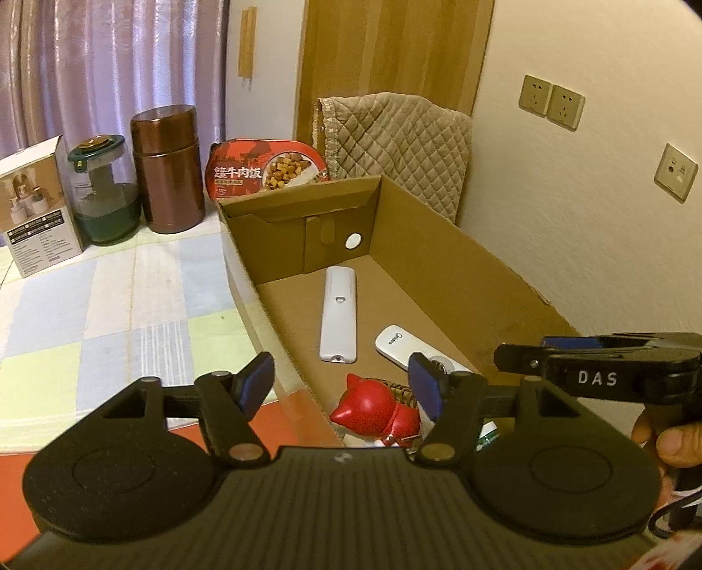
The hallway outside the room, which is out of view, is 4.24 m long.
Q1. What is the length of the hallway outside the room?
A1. 4.24 m

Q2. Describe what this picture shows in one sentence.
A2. A black gripper is held in front of an open cardboard box containing white remotes and a shiny red object, with a jar, a canister and food packaging on the table behind.

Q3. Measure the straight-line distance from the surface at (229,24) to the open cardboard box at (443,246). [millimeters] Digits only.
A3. 1188

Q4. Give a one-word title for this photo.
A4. Box

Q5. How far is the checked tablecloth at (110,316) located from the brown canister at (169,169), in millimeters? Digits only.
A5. 230

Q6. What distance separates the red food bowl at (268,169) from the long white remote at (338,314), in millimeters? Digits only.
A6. 276

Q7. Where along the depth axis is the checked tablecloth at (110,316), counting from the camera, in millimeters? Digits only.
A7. 336

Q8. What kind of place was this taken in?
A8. It is an indoor room with a table, a covered chair and wall sockets.

